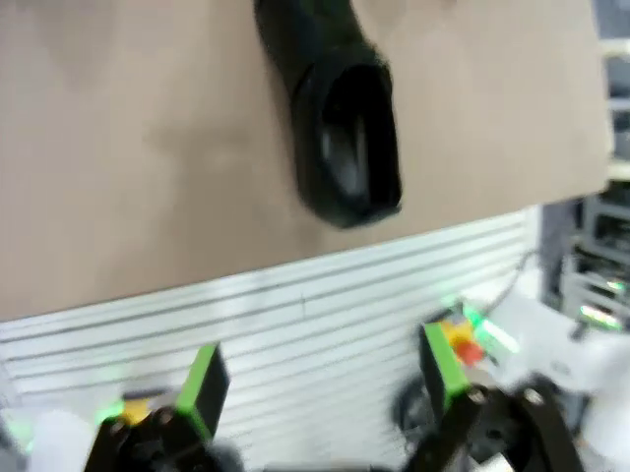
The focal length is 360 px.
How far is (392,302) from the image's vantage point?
560 mm

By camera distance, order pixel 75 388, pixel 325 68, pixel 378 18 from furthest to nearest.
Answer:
pixel 75 388, pixel 378 18, pixel 325 68

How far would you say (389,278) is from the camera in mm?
546

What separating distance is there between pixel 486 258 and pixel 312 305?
0.35 meters

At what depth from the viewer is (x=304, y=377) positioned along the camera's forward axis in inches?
21.04

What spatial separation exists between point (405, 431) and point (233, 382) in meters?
0.34

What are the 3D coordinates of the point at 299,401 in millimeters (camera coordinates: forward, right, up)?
(543, -29, -259)

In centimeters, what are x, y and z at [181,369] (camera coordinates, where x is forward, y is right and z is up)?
(45.9, -19.2, -17.9)

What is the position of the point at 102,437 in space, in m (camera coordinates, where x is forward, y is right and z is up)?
(0.088, -0.070, -0.063)

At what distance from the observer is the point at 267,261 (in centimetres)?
32.3

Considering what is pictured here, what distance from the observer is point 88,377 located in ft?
1.35

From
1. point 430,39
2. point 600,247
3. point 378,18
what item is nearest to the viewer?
point 378,18

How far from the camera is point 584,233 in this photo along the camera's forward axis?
1.91 meters

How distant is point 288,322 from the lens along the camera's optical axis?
1.645ft

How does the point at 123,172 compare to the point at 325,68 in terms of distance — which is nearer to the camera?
the point at 325,68

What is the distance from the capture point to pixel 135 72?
242 mm

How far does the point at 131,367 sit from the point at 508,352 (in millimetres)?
627

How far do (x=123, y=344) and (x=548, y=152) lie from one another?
0.66 m

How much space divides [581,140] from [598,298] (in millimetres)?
2096

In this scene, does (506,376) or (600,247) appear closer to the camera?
(506,376)

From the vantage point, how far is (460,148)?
1.228 ft

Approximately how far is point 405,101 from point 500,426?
1.044ft

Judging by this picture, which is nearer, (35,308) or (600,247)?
(35,308)
